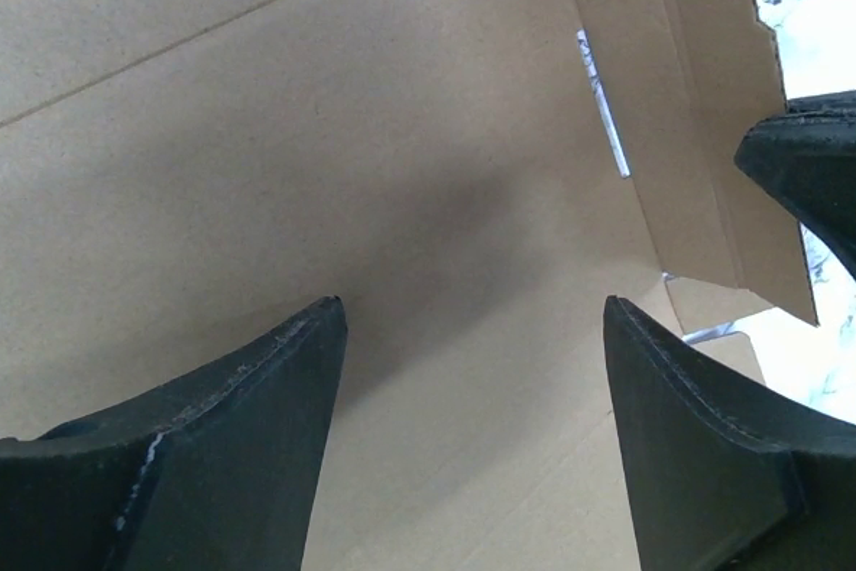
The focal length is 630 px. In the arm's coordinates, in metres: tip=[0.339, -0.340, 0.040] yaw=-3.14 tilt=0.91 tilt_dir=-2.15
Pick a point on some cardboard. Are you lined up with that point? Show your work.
Cardboard: at (242, 112)
Spot straight below the gripper: (423, 291)
Gap right in the picture ≈ -0.044 m
Gap up in the picture ≈ 0.046 m
Picture right, in the arm's axes = (cos(yaw), sin(yaw)) = (cos(-3.14), sin(-3.14)) = (-1.000, -0.002)
Picture up, in the arm's axes = (-sin(yaw), cos(yaw)) = (0.002, -1.000)
Move = gap right × picture right + gap up × picture up = -0.044 × (-1.000, -0.002) + 0.046 × (0.002, -1.000) = (0.044, -0.046) m
Goal = tip + move = (0.339, -0.340) + (0.044, -0.046) = (0.383, -0.386) m
Distance to move = √(0.044² + (-0.046)²) = 0.064 m
Lined up (within 0.02 m)? 0.064 ≥ 0.02, so no
